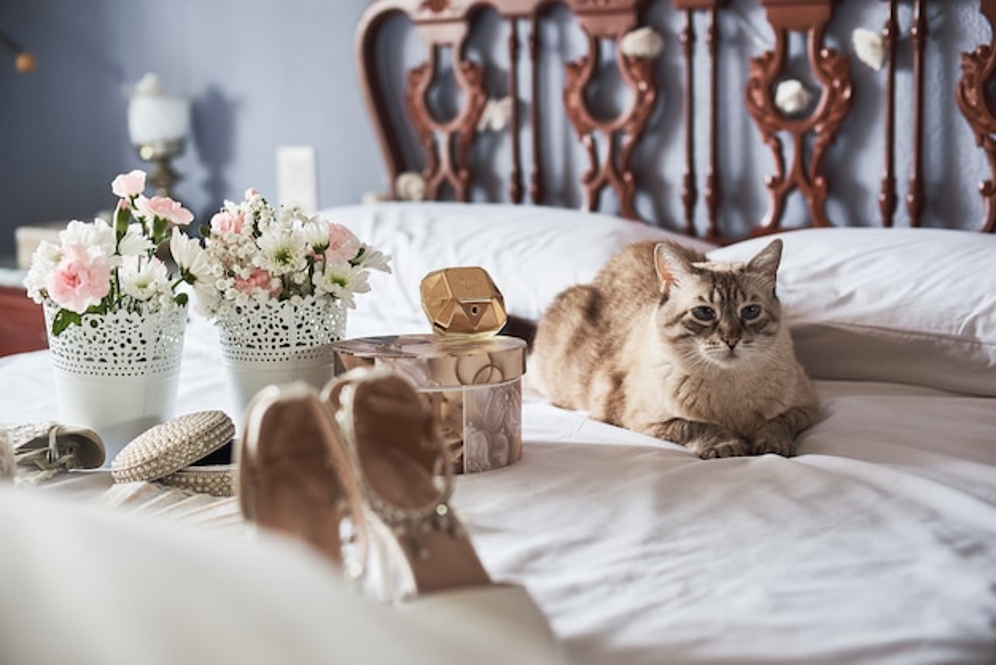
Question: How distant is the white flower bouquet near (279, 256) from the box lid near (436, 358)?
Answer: 20 cm

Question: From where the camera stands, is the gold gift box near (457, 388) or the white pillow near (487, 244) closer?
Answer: The gold gift box

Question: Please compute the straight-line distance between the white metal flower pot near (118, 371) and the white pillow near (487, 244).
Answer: 69 cm

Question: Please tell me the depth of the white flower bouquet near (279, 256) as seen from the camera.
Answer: 183 cm

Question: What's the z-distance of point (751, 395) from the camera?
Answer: 189 cm

